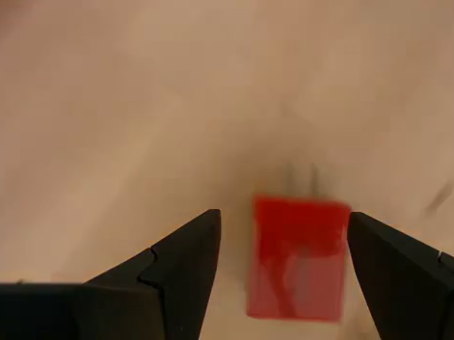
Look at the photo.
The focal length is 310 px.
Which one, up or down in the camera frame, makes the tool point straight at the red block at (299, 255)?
down
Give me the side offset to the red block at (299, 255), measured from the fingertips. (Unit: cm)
right by 1.0cm
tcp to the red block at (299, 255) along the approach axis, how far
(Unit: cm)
2.2cm
